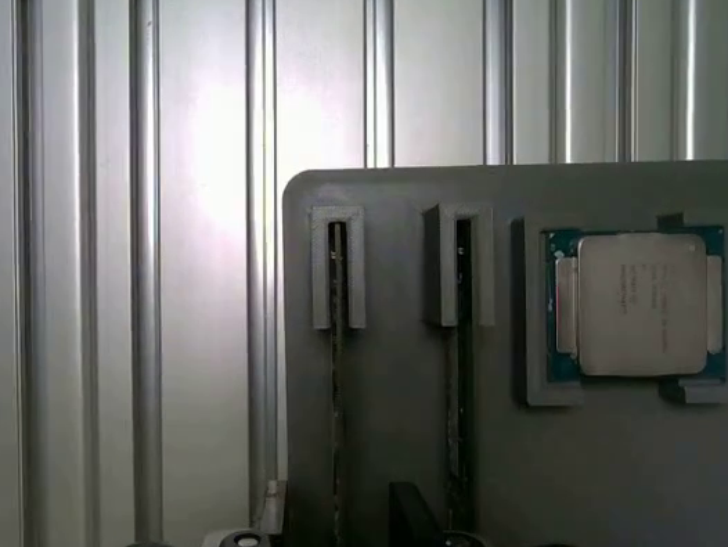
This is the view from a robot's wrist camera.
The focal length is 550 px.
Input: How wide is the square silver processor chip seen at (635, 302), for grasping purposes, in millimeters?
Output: around 38 mm
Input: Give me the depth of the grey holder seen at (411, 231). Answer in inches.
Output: around 6.9 in
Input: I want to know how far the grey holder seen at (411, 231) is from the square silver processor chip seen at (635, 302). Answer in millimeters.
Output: around 69 mm
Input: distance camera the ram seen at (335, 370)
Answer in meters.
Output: around 0.169 m
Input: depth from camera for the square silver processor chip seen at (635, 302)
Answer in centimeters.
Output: around 16.0 cm
